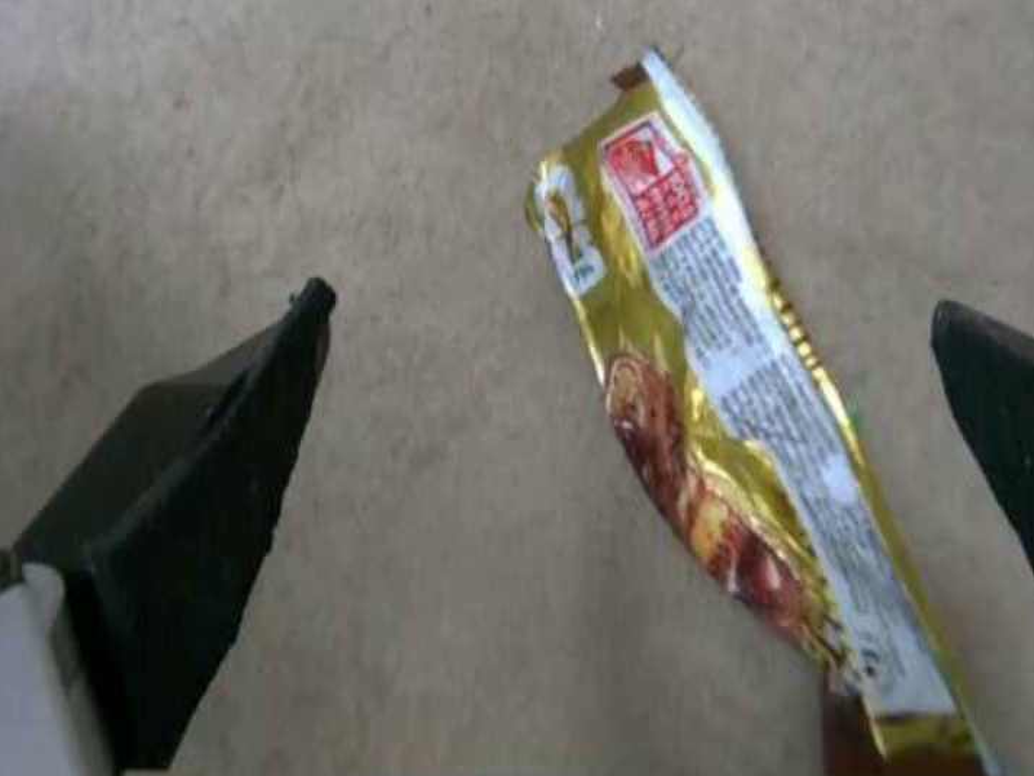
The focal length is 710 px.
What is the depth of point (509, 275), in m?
0.27
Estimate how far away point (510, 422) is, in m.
0.25
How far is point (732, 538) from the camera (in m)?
0.22
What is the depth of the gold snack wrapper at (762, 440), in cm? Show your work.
Actual size ~ 6.9 cm
Endpoints: (649, 495), (843, 402)
Size in the image = sqrt((843 - 649)**2 + (495 - 402)**2) = 215 px
Distance from the camera = focal length * actual size / size in the image = 710 * 6.9 / 215 = 22.8 cm
